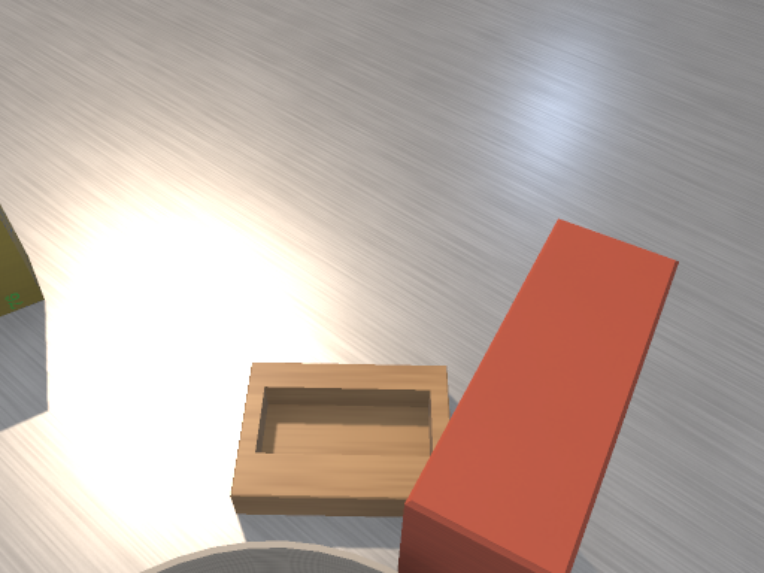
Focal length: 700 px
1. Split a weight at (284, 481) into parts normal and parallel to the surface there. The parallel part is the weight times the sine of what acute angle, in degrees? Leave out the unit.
0
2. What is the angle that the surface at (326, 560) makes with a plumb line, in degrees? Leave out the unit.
1
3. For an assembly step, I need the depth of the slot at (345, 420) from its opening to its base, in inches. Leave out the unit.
0.5
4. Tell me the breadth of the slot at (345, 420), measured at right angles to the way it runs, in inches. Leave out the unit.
1.0
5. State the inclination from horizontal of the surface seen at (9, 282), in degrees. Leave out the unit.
90
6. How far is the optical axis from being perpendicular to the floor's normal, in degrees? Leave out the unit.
49
